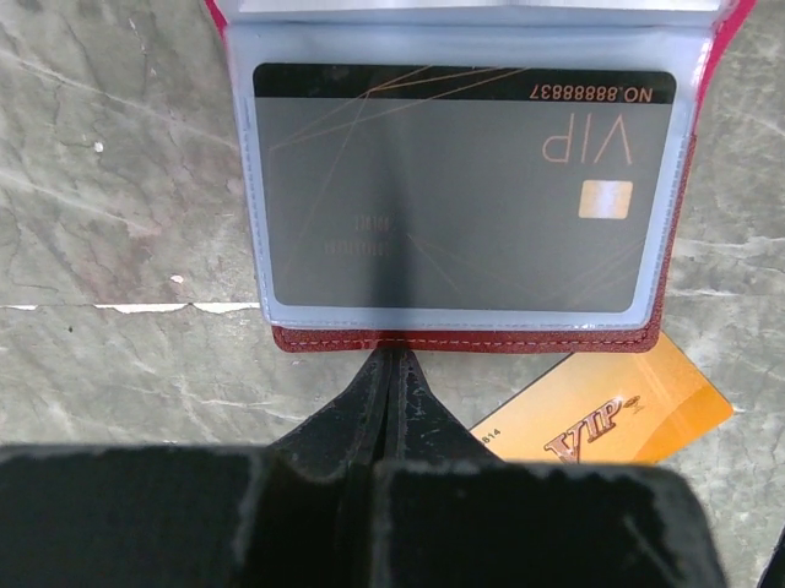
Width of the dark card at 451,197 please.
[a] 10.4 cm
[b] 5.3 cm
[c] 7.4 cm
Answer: [b] 5.3 cm
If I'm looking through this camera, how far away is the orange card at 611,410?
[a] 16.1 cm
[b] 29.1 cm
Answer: [a] 16.1 cm
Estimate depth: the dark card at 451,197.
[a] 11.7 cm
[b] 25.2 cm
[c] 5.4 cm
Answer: [a] 11.7 cm
